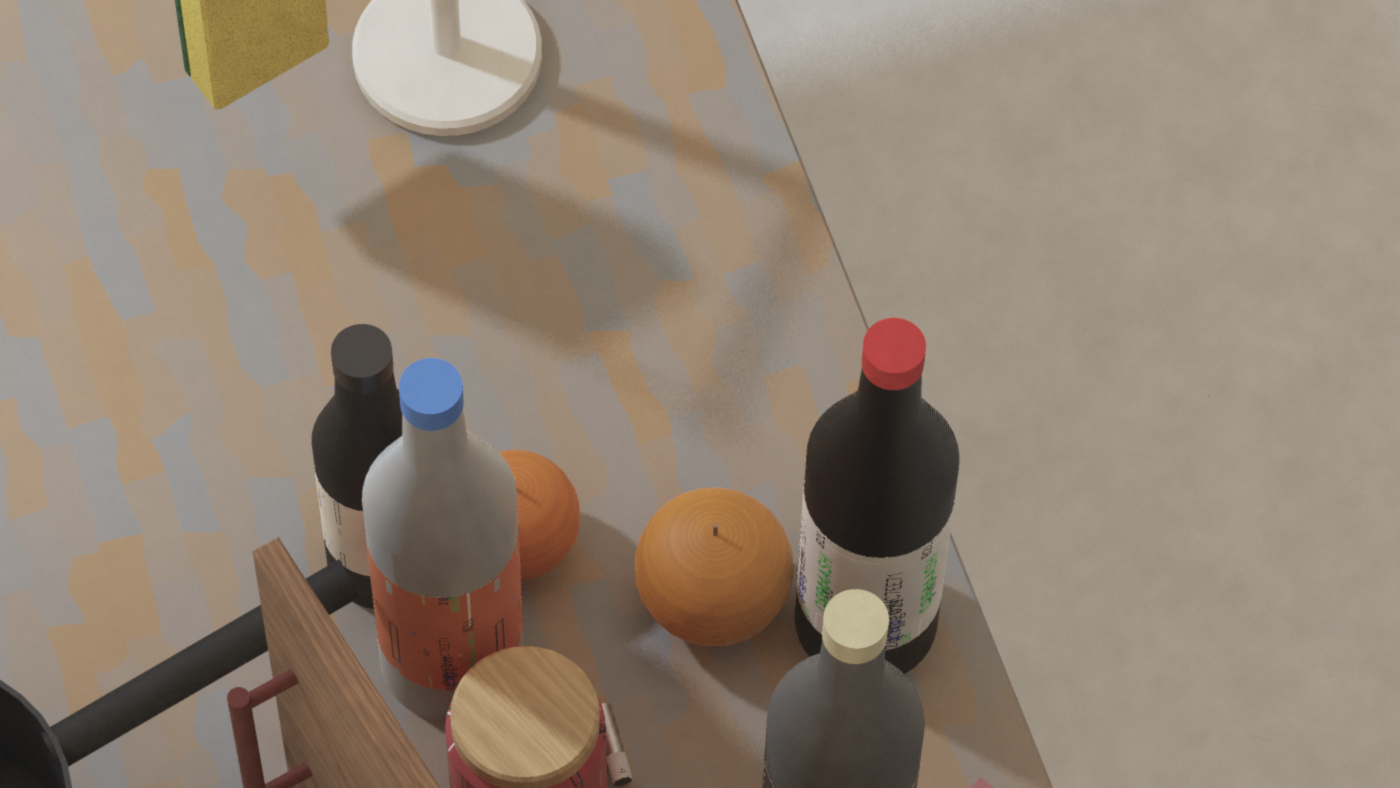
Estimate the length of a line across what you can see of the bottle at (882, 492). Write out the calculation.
Real size ≈ 7.5 cm
Edge pixels: (804, 483), (954, 502)
Size in pixels = √((954 − 804)² + (502 − 483)²) = 151 px
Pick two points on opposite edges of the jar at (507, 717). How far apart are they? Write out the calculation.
Real size ≈ 7.8 cm
Edge pixels: (447, 717), (604, 717)
Size in pixels = 604 − 447 = 157 px
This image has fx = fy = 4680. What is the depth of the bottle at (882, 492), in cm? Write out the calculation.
Distance from the camera = focal length × real size ÷ size in pixels = 4680 × 7.5 ÷ 151 = 232.5 cm
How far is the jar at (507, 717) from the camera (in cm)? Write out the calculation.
Distance from the camera = focal length × real size ÷ size in pixels = 4680 × 7.8 ÷ 157 = 232.5 cm
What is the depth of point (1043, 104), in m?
3.571
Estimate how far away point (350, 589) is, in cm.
234.9
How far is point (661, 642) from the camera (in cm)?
247.1
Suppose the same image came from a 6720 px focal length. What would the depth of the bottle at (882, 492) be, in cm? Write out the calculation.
Distance from the camera = focal length × real size ÷ size in pixels = 6720 × 7.5 ÷ 151 = 333.8 cm
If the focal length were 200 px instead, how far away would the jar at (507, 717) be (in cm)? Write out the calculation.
Distance from the camera = focal length × real size ÷ size in pixels = 200 × 7.8 ÷ 157 = 9.9 cm
